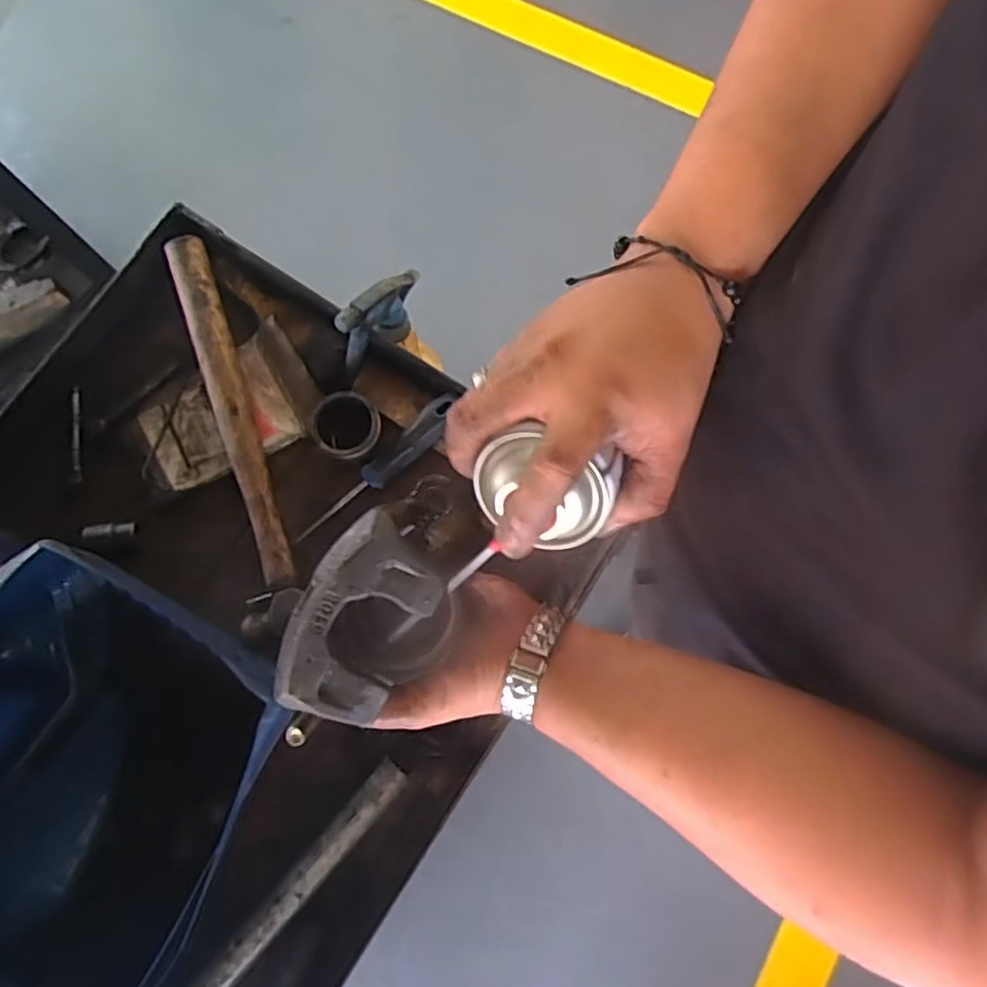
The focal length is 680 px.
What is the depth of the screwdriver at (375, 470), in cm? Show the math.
Edge pixels: (298, 544), (452, 396)
Actual span across the view ≈ 16.6 cm
Span in pixels = √((452 - 298)² + (544 - 396)²) = 214 px
Distance = focal length · actual span / span in pixels = 680 · 16.6 / 214 = 52.7 cm
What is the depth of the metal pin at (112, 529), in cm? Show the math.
Edge pixels: (81, 531), (136, 529)
Actual span across the view ≈ 4.3 cm
Span in pixels = √((136 - 81)² + (531 - 529)²) = 55 px
Distance = focal length · actual span / span in pixels = 680 · 4.3 / 55 = 53.2 cm
